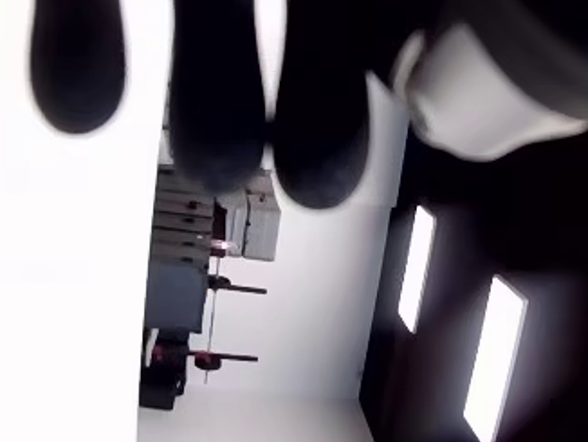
<question>How much distance separates the camera from the surface at (321,385), in cm? No need to be exact. Spell it out.</question>
<answer>Four hundred forty centimetres</answer>
<question>Give me the range from the camera to the surface at (266,435). (Unit: cm) No need to be exact. Spell it out.</question>
<answer>Four hundred nine centimetres</answer>
<question>How far does the surface at (24,359) sit from the surface at (347,408), in cm? No need to be exact. Spell it out.</question>
<answer>Four hundred thirty-five centimetres</answer>
<question>Please report the distance between the lens and the surface at (347,408). (Unit: cm) No need to be exact. Spell it out.</question>
<answer>Four hundred forty-four centimetres</answer>
<question>how much further back is the surface at (404,204) compared to the surface at (24,359)
(Unit: cm) No need to be exact. Spell it out.</question>
<answer>Three hundred ninety-nine centimetres</answer>
<question>The surface at (298,293): more than 170 centimetres from the lens or not? True or false?</question>
<answer>True</answer>
<question>What depth does the camera see the surface at (320,282) at, in cm? No need to be exact. Spell it out.</question>
<answer>Four hundred twenty centimetres</answer>
